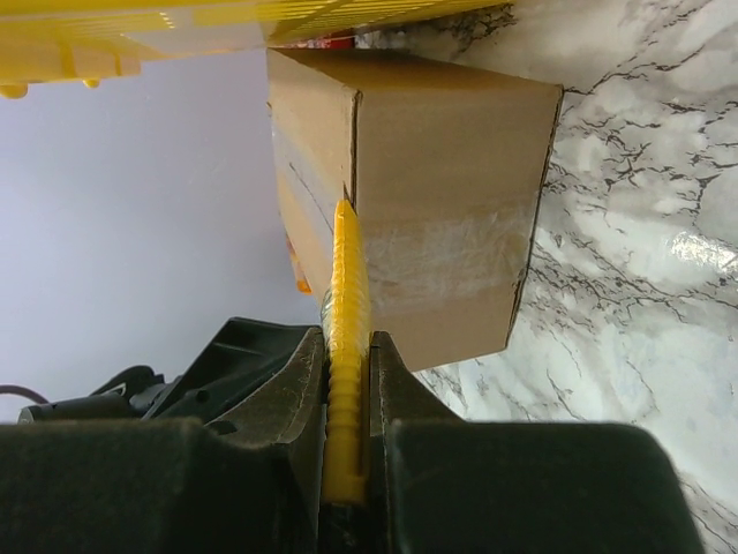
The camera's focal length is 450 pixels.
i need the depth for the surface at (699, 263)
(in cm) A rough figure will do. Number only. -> 16
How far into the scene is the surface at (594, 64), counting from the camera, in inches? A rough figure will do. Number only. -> 8
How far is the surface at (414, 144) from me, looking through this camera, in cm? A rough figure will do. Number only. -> 20
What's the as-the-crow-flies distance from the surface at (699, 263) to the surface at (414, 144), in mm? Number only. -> 119
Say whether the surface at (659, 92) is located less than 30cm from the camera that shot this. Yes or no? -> yes
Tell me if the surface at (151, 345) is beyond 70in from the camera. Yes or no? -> no
